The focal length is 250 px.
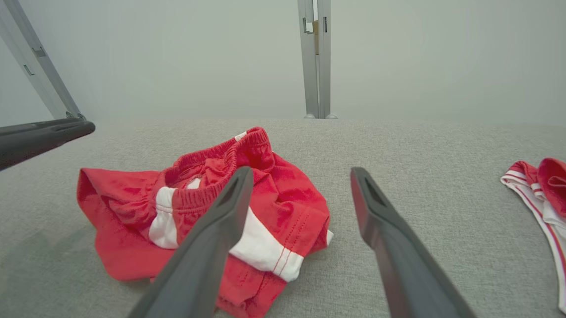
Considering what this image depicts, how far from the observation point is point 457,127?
0.364 metres

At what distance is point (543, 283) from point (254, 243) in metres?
0.218

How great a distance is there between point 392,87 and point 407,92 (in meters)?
0.041

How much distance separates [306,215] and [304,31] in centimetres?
57.0

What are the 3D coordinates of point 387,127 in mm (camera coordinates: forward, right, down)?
(383, 165, -50)

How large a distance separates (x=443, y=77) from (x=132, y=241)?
2.288 ft

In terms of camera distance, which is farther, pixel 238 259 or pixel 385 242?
pixel 238 259

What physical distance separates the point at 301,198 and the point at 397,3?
544 millimetres

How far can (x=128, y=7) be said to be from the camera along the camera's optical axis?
706 millimetres

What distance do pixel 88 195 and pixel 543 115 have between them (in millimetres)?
900

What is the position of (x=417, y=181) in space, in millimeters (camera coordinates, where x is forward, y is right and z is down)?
(267, 149, 25)

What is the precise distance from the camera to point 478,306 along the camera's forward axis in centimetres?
16.5

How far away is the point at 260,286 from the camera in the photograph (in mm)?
174

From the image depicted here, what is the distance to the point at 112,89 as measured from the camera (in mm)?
903

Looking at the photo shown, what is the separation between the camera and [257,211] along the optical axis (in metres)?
0.191

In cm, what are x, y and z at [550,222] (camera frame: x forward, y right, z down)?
(20.1, 23.8, 5.7)

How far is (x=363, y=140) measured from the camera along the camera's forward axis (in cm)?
35.3

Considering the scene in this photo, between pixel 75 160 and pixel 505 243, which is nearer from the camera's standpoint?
pixel 505 243

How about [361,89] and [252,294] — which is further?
[361,89]

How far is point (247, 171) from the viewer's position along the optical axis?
0.104 metres

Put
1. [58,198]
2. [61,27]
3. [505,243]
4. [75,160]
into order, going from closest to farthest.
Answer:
1. [505,243]
2. [58,198]
3. [75,160]
4. [61,27]

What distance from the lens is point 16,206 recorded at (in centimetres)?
32.1

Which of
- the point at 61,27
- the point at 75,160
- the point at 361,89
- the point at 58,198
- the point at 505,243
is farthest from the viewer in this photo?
the point at 61,27
